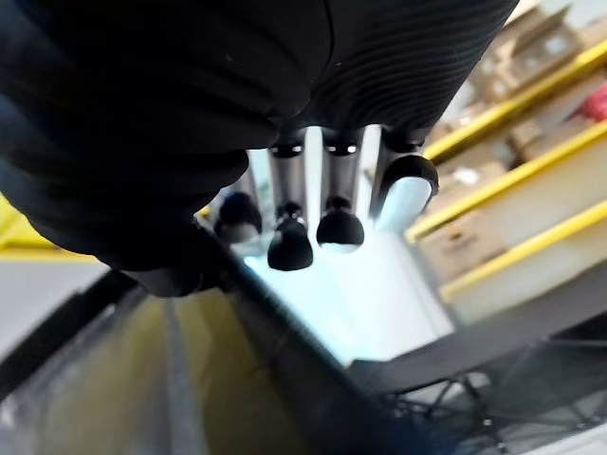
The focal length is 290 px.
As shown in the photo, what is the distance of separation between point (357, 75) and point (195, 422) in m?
0.098

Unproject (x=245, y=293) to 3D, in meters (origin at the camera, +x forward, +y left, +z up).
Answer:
(0.087, 0.015, -0.016)

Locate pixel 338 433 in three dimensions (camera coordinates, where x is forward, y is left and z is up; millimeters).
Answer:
(62, -9, -42)

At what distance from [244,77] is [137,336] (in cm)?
14.8

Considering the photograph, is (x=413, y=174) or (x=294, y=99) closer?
(x=294, y=99)

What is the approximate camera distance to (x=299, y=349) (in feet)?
0.242

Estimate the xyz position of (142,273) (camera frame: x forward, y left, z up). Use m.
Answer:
(0.069, 0.037, -0.008)

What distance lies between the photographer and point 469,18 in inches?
2.56

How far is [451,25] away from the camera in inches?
2.03

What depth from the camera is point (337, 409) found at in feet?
0.208

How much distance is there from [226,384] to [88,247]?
0.050 metres

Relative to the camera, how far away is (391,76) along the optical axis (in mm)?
61

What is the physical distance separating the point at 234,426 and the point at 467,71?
0.114 m

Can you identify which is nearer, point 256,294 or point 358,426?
point 358,426

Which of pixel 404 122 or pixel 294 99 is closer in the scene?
pixel 294 99

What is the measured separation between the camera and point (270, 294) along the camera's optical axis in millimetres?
86

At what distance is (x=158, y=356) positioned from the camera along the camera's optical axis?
99 millimetres

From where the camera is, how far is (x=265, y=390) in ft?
0.240

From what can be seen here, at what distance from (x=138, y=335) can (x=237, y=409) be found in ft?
0.291

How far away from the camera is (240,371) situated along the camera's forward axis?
0.079 metres

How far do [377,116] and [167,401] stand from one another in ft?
0.353
